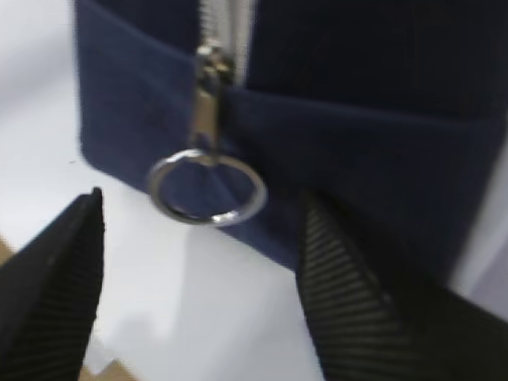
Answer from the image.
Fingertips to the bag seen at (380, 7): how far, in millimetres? The gap is 64 millimetres.
